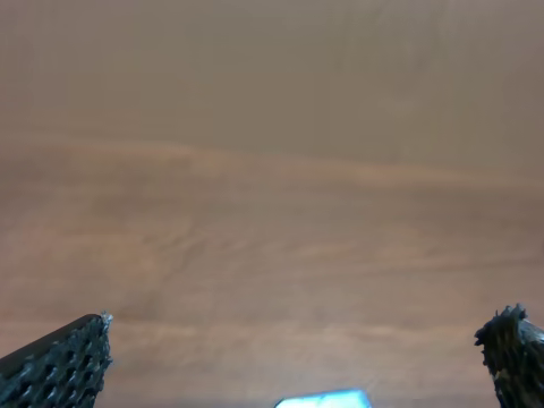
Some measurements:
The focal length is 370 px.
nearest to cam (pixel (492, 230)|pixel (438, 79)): pixel (492, 230)
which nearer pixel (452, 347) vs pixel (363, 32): pixel (452, 347)
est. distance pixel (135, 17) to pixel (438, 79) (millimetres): 487
